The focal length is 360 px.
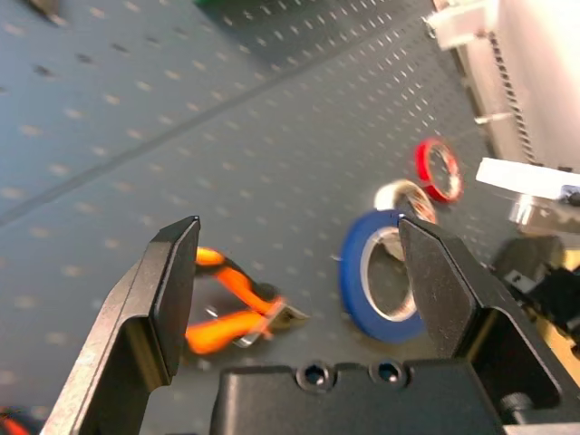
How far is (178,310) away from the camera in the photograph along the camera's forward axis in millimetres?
100

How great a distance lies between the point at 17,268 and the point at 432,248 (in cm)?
18.6

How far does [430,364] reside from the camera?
6.3cm

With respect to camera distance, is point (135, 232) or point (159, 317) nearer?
point (159, 317)

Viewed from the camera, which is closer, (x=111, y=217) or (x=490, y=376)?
(x=490, y=376)

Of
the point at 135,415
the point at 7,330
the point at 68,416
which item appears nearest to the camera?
the point at 68,416

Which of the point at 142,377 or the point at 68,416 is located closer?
the point at 68,416

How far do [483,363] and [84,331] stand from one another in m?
0.174

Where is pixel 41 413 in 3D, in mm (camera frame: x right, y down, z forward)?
(-111, 87, 159)

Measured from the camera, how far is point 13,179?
17.7 cm

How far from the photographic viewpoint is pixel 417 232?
4.49 inches

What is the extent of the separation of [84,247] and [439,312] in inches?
6.78

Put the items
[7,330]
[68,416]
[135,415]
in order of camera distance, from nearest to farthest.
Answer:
[68,416] < [135,415] < [7,330]

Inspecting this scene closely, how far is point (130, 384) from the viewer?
0.258ft

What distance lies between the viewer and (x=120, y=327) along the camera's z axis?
7.5cm

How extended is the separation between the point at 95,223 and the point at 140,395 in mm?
132

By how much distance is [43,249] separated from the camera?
17.7 centimetres

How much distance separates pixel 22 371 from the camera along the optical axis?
6.33 inches

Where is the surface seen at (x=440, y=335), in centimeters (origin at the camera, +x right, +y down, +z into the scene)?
(4.1, 3.1, 9.6)

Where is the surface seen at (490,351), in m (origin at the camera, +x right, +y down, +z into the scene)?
(0.045, 0.030, 0.080)

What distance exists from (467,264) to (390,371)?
42mm

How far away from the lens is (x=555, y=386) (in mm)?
62

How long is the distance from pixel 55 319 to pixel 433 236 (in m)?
0.174
